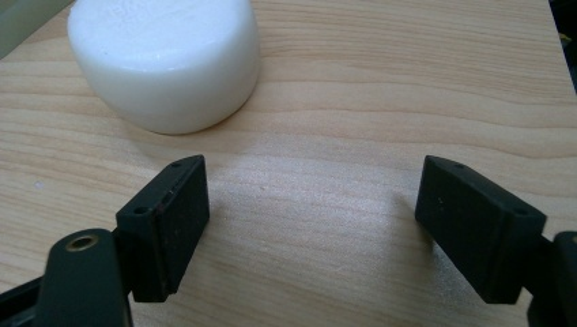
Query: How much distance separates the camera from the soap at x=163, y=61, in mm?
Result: The depth is 91 millimetres.
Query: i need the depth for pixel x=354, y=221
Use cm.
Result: Around 10.4 centimetres.
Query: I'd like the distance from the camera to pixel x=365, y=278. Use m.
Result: Depth: 0.096 metres.
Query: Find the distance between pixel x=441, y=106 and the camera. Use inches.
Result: 5.0 inches.
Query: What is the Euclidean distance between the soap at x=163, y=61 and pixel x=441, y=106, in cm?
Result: The distance is about 11.1 centimetres.
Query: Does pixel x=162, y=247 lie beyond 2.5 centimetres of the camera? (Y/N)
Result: Y
